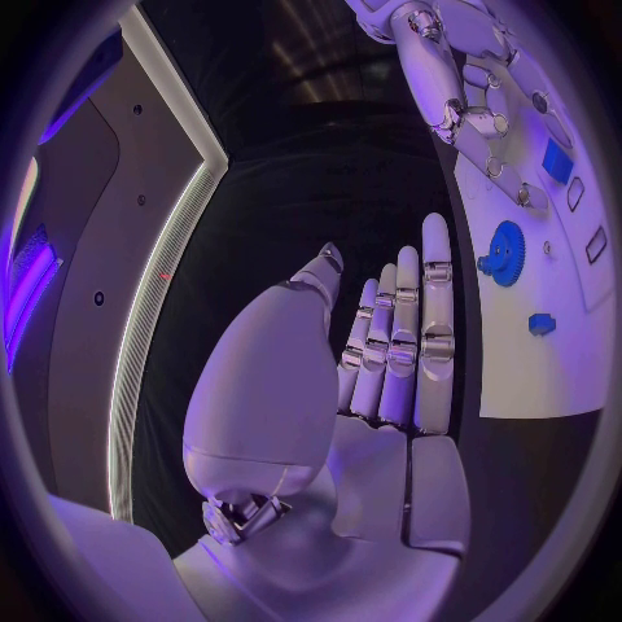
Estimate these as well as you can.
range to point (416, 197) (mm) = 644
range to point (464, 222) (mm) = 239
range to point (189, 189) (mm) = 1060
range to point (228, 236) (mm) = 957
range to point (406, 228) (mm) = 625
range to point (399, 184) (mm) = 686
